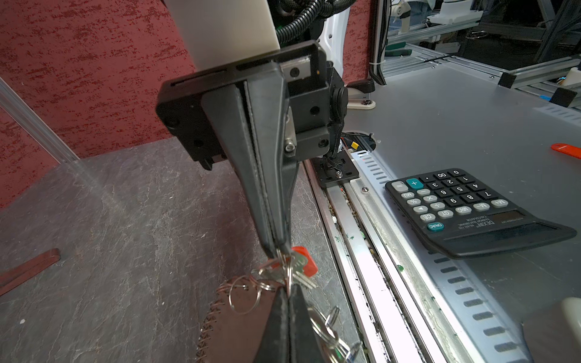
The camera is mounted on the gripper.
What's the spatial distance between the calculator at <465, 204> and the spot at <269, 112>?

That's roughly 28.2 cm.

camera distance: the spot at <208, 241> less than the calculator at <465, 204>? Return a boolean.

False

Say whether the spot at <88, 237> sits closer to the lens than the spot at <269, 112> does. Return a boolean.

False

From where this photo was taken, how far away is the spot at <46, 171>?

The camera is 60.4 cm from the spot at <46, 171>.

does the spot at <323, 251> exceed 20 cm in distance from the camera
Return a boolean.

True

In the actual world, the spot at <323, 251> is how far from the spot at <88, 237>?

Straight line: 41.9 cm.

